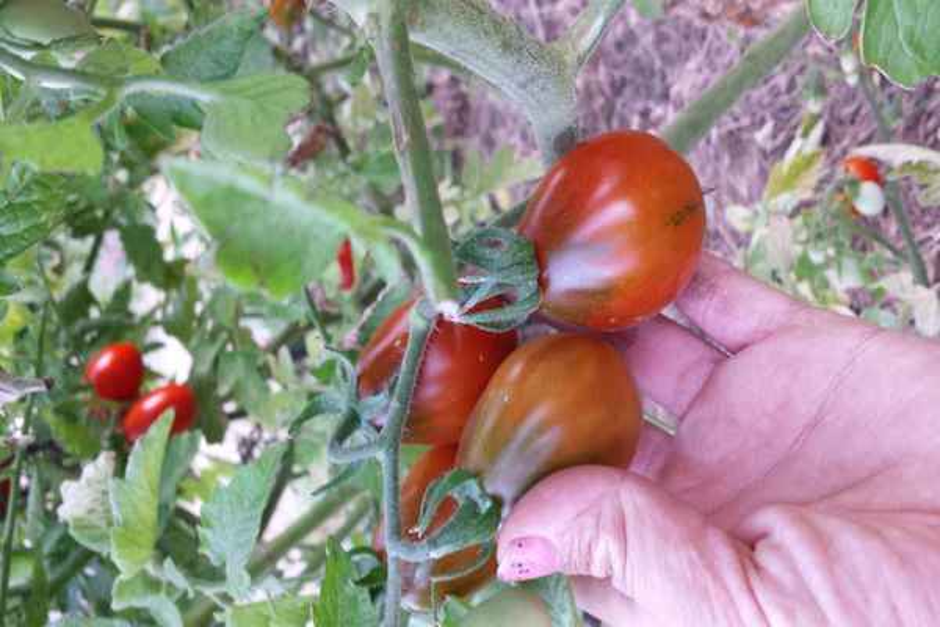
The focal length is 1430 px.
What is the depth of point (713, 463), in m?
0.386
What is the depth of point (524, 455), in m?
0.320
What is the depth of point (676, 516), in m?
0.311
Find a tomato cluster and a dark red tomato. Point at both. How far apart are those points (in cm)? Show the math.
Tomato cluster: pixel (564, 376), depth ~ 32.5 cm
Dark red tomato: pixel (614, 231), depth ~ 31.9 cm
Gap across the image ~ 3.4 cm
Depth gap = 32.5 - 31.9 = 0.6 cm
Total distance = sqrt(gap across the image**2 + depth gap**2) = sqrt(3.4**2 + 0.6**2) = 3.5 cm
